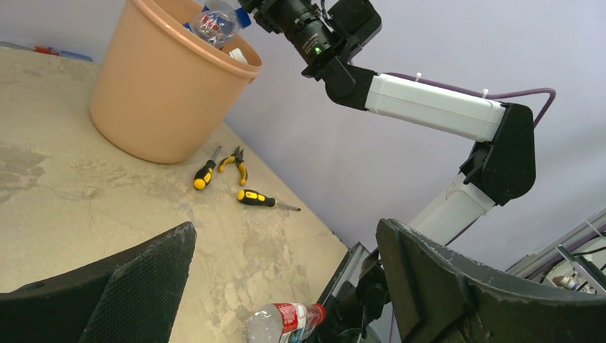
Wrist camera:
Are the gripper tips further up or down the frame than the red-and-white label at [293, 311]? up
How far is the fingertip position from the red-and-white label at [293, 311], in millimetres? 332 millimetres
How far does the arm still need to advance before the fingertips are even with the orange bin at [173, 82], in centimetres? 33.3 centimetres
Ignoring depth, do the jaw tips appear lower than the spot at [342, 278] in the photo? no
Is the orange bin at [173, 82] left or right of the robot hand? left
